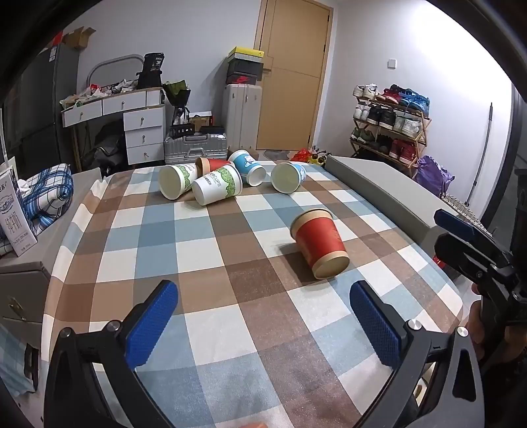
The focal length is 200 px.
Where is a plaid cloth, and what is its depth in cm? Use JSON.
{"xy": [262, 340], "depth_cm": 18.2}
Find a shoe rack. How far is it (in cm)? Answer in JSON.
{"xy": [420, 142], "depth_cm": 102.7}
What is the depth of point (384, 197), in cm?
44.4
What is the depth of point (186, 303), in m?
0.205
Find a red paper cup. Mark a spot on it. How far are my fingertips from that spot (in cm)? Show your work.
Where the fingertips would meet: at (263, 278), depth: about 13.1 cm
Red paper cup: at (313, 229), depth: about 25.4 cm
Forward = object depth - fingertip depth = 25.4 - 13.1 = 12.3 cm
Right of the fingertips: about 6.4 cm
Down from the fingertips: about -2.9 cm
Straight-line distance = sqrt(forward^2 + right^2 + down^2) = sqrt(12.3^2 + 6.4^2 + (-2.9)^2) = 14.2 cm
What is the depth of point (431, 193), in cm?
54.5
